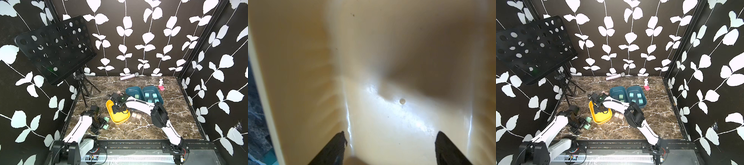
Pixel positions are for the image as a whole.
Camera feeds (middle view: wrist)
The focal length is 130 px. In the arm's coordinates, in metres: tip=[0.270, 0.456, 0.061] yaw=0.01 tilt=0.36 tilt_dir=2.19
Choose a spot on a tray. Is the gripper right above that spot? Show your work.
Tray: pixel (404, 38)
Going straight down, the gripper lands at: (396, 109)
Error right in the image ≈ 0.007 m
Error up in the image ≈ 0.069 m
Image right, in the arm's axes = (cos(yaw), sin(yaw)) = (cos(0.01), sin(0.01)) = (1.000, 0.010)
Image up, in the arm's axes = (-sin(yaw), cos(yaw)) = (-0.010, 1.000)
Move = error right · image right + error up · image up = 0.007 · (1.000, 0.010) + 0.069 · (-0.010, 1.000) = (0.006, 0.069) m
Goal = tip + move = (0.270, 0.456) + (0.006, 0.069) = (0.276, 0.525) m
Length of the move = √(0.006² + 0.069²) = 0.069 m
Lined up (within 0.02 m)? 0.069 ≥ 0.02, so no
